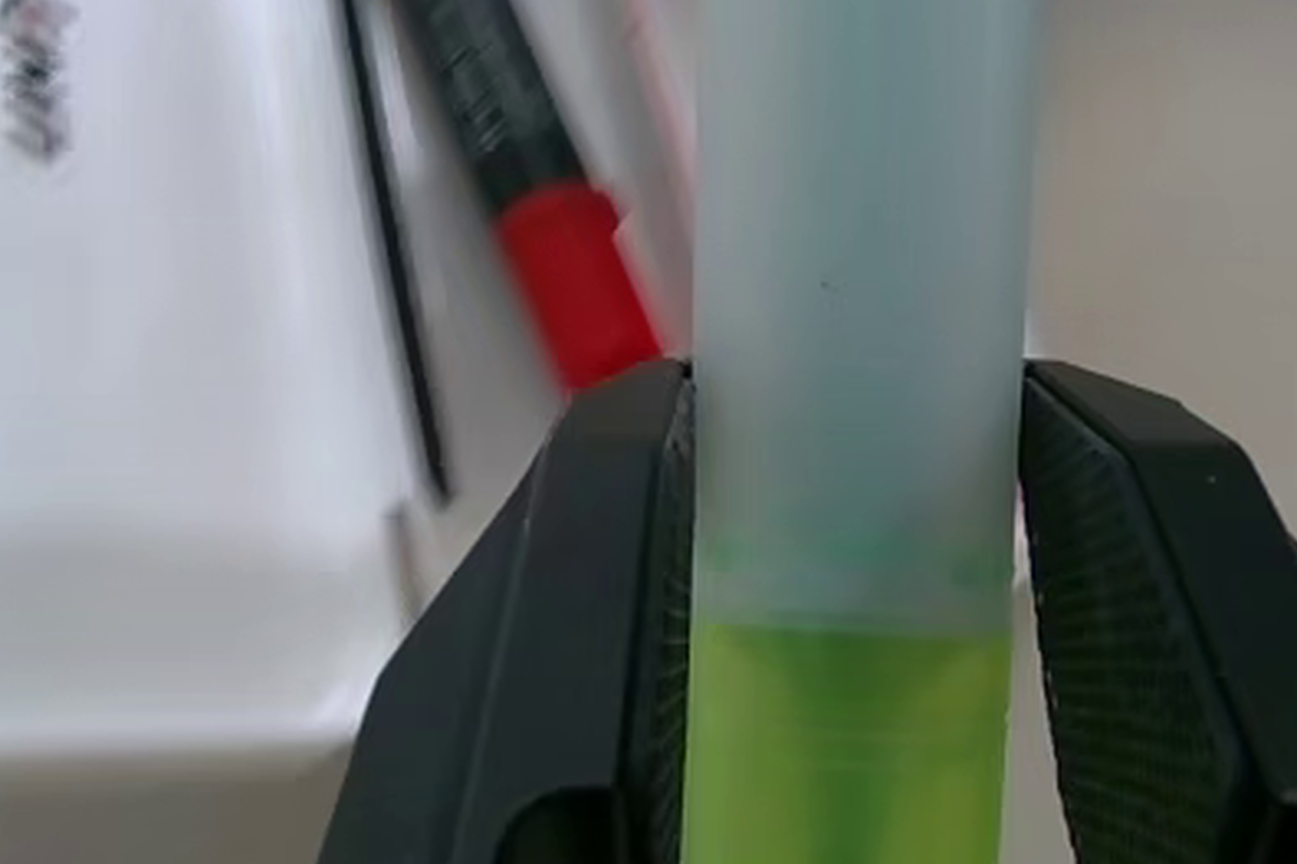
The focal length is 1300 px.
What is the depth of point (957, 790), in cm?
9.9
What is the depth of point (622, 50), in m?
0.211
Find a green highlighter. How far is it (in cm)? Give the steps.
Location: (855, 376)
Opposite edges: (696, 281), (1024, 289)
Size in the image = √((1024 - 696)² + (289 - 281)²) = 328 px
Real size ≈ 2.5 cm
Depth = focal length · real size / size in the image = 1300 · 2.5 / 328 = 9.9 cm
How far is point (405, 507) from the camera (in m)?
0.174
